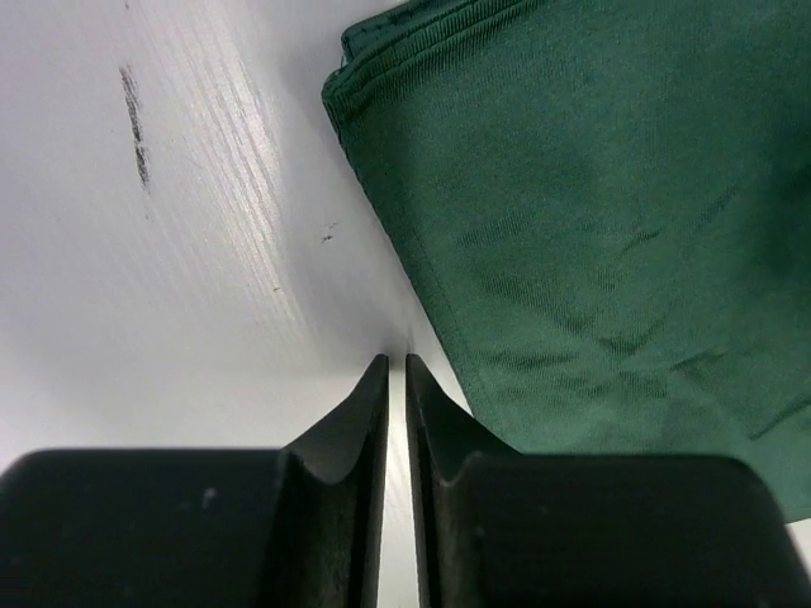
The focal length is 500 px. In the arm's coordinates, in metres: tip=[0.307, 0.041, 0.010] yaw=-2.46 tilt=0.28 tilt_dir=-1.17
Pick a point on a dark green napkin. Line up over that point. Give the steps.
Dark green napkin: at (584, 171)
Going straight down, the gripper lands at: (394, 361)
Error right in the picture ≈ 0.046 m
Error up in the picture ≈ 0.060 m
Picture right, in the arm's axes = (cos(yaw), sin(yaw)) = (cos(-2.46), sin(-2.46)) = (-0.777, -0.630)
Picture up, in the arm's axes = (-sin(yaw), cos(yaw)) = (0.630, -0.777)
Move = error right × picture right + error up × picture up = 0.046 × (-0.777, -0.630) + 0.060 × (0.630, -0.777) = (0.002, -0.076) m
Goal = tip + move = (0.307, 0.041) + (0.002, -0.076) = (0.309, -0.035) m
Length of the move = √(0.002² + (-0.076)²) = 0.076 m
Lined up already (within 0.02 m)? 0.076 ≥ 0.02, so no
